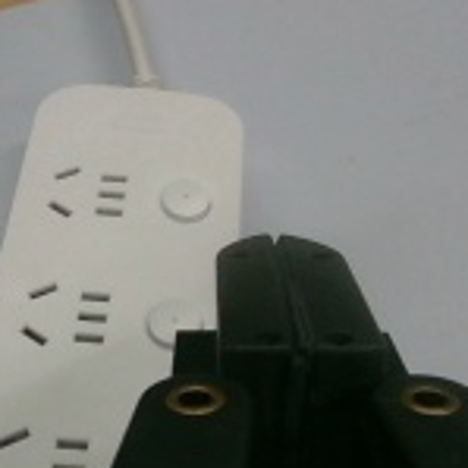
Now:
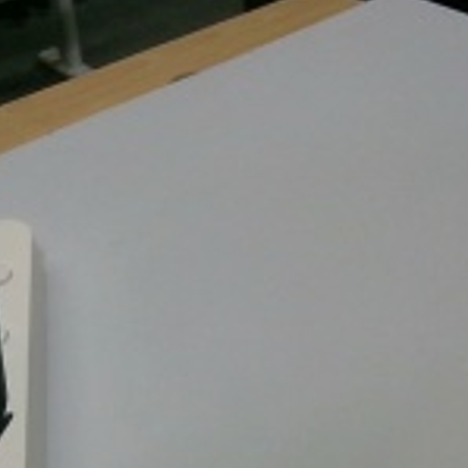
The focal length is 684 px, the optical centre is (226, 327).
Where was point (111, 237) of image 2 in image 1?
[334, 144]
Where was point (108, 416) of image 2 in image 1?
out of view
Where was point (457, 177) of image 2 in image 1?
out of view
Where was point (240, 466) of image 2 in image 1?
out of view
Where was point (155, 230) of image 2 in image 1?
[399, 148]
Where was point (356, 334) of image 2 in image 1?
out of view
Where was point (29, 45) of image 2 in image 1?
out of view
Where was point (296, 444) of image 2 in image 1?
out of view
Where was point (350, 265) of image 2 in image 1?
out of view
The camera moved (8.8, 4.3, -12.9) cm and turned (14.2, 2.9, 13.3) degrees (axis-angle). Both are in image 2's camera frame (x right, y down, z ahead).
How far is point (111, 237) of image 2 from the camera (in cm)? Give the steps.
In image 1: (334, 144)
Lens distortion: small
Corrected for the turn = (334, 144) rotated by (-14.2, -2.9, -13.3) degrees = (272, 302)
Disparity in x = 272 - 111 = 161 px
Pixels from centre = 272 - 226 = 46 px
Depth = (focal length * move right - pixels from centre * move ahead) / disparity = (684 * 8.8 - 46 * (-12.9)) / 161 = (6019.2 - (-593.4)) / 161 = 6612.6 / 161 = 41.1 cm
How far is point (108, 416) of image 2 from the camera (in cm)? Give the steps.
In image 1: out of view, so can't triangulate
Estimated depth ~ 31.6 cm
